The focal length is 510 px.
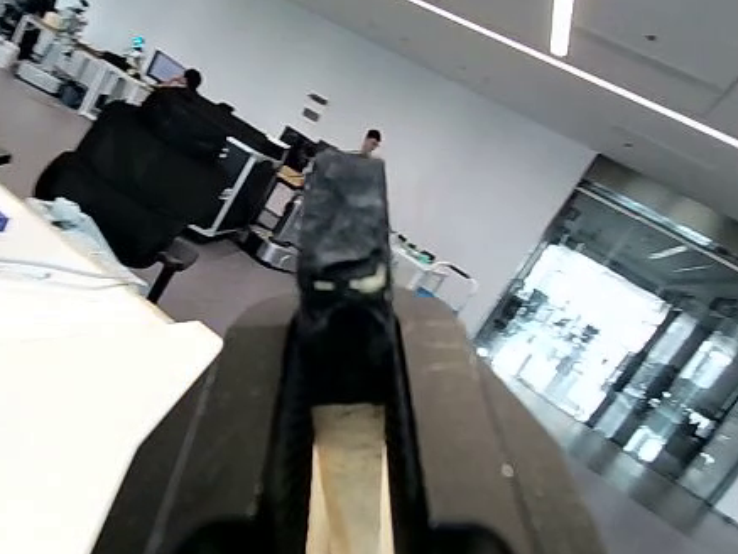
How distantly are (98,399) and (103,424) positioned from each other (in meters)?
0.038

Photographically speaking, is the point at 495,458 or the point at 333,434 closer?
the point at 495,458

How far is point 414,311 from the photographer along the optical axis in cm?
8.1

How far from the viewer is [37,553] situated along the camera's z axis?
33.3 centimetres

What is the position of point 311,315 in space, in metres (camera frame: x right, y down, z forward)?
(-0.008, 0.005, 0.072)

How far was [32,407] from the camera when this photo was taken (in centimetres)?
44.3

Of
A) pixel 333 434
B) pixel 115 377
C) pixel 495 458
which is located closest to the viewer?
pixel 495 458

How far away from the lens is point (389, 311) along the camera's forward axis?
0.243 ft

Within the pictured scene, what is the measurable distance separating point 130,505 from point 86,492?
421 millimetres

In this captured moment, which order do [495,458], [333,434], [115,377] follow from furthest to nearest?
[115,377]
[333,434]
[495,458]

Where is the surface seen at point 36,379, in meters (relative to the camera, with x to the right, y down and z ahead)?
(-0.320, 0.098, 0.479)

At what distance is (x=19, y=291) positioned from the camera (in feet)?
1.949

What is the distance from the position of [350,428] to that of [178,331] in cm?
69.5

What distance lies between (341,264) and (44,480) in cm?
43.0

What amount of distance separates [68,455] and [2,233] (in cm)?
43.2

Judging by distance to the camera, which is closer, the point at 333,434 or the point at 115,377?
the point at 333,434

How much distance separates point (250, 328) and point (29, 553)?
1.203 ft

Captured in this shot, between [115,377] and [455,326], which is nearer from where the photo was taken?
[455,326]

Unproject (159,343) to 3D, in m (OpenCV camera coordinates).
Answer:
(-0.277, 0.088, 0.663)

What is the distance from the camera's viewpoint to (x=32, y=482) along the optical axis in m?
0.378

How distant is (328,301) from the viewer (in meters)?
0.071

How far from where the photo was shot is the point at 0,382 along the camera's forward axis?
0.448m

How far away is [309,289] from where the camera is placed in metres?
0.071
